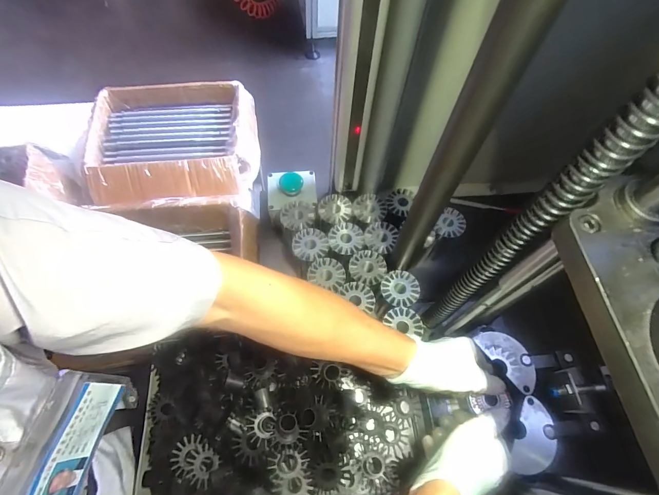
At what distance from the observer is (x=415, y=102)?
0.51m

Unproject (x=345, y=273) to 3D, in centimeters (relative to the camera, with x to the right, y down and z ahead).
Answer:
(2.2, 3.7, 49.1)

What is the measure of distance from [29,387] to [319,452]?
0.925ft

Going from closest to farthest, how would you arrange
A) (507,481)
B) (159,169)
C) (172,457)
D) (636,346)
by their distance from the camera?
(636,346), (507,481), (172,457), (159,169)

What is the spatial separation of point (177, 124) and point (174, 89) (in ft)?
0.26

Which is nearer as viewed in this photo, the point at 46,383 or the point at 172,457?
the point at 46,383

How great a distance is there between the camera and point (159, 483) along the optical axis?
457 mm

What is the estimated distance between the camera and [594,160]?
0.662 ft

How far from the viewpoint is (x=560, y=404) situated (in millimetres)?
433

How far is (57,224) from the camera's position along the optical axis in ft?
0.71

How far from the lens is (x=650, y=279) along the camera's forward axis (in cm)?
20.2

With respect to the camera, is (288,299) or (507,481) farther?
(507,481)

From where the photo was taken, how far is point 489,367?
1.409 feet

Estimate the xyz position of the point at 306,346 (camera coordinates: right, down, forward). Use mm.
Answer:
(-22, 94, 335)

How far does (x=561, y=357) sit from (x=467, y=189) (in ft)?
1.12

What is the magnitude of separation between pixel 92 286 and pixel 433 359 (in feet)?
1.07

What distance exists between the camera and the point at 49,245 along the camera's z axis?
0.21 metres

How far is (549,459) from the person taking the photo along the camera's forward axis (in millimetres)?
384

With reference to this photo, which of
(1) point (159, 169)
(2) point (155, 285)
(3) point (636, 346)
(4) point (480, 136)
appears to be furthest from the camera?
(1) point (159, 169)

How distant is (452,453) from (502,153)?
1.580 ft

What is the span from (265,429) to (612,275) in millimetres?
379

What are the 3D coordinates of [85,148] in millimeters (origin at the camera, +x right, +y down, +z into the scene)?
(-470, -192, 677)

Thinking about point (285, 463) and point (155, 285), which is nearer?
point (155, 285)
